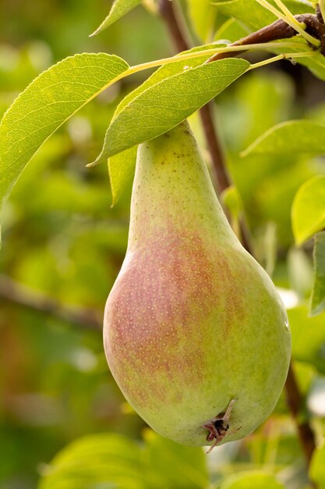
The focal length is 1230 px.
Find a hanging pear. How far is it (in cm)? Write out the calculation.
Location: (192, 306)
Opposite edges: (162, 135), (216, 442)
Size in pixels = √((216 − 162)² + (442 − 135)²) = 312 px
Physical size ≈ 10.9 cm
Distance = focal length × physical size / size in pixels = 1230 × 10.9 / 312 = 43.0 cm
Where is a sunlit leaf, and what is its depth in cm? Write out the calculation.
Location: (169, 104)
Opposite edges: (97, 158), (244, 60)
Size in pixels = √((244 − 97)² + (158 − 60)²) = 177 px
Physical size ≈ 6.3 cm
Distance = focal length × physical size / size in pixels = 1230 × 6.3 / 177 = 43.8 cm
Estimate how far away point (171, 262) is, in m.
0.439
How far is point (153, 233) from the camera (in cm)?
45.2
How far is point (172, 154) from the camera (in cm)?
46.6
